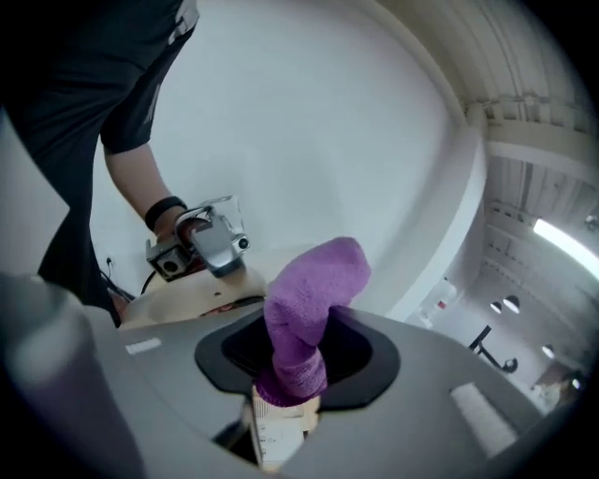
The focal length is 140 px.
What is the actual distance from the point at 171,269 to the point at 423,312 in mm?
1945

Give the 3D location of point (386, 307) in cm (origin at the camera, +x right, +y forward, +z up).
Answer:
(64.0, 89.8, -52.9)

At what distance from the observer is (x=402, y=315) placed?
3.317ft

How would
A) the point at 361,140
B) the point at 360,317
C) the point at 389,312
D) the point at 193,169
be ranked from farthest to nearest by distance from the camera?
the point at 389,312
the point at 361,140
the point at 193,169
the point at 360,317

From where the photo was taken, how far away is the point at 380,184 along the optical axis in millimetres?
739

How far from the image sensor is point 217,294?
124mm

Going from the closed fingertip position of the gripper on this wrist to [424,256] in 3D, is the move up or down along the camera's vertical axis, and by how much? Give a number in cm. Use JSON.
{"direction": "down", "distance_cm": 8.9}

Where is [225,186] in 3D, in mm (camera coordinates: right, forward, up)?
(-330, 560, 219)

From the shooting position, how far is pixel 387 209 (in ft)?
2.686

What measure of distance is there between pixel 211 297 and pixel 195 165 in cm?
63.3

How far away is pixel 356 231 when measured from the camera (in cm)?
82.4

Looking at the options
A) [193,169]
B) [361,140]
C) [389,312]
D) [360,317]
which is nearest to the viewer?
[360,317]

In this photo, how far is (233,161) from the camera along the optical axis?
529mm

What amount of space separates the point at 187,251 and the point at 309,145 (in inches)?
25.00

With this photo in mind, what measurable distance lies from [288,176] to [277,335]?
63.3 centimetres

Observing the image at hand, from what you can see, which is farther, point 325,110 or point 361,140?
point 361,140

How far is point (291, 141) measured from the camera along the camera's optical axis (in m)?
0.555

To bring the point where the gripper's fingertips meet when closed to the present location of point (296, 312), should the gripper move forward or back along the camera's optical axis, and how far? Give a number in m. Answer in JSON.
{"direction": "back", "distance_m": 0.029}

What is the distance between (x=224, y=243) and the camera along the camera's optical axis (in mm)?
106

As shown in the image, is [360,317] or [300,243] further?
[300,243]

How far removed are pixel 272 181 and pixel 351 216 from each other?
468 mm

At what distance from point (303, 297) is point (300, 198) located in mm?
626

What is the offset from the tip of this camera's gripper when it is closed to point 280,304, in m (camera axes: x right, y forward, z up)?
(-0.005, -0.028, 0.013)

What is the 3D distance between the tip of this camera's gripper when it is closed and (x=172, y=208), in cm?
24.2

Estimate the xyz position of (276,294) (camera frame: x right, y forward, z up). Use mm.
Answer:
(-14, 82, -35)

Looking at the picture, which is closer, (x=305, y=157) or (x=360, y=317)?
(x=360, y=317)

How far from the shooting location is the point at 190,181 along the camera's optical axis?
506 millimetres
